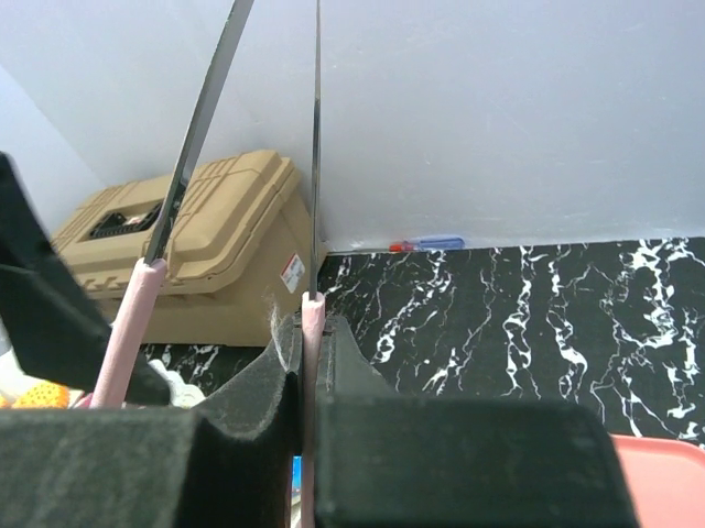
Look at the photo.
**Question:** Can you tell if the spot at pixel (463, 278) is closer to the camera than the spot at pixel (549, 444)?
**Answer:** no

**Question:** Between the spot at pixel (655, 267) and the spot at pixel (507, 233), which is further from where the shot was taken?
**Answer:** the spot at pixel (507, 233)

**Question:** How far is the spot at pixel (584, 193) from where the picture was taken? Roughly is fine.
**Answer:** 582 mm

**Question:** What's the z-distance of the spot at pixel (498, 256) from the camera? Roughly is fine.
**Answer:** 649 mm

**Question:** What distance separates the spot at pixel (621, 410) from the camera? Roughly is fine.
**Answer:** 441 mm

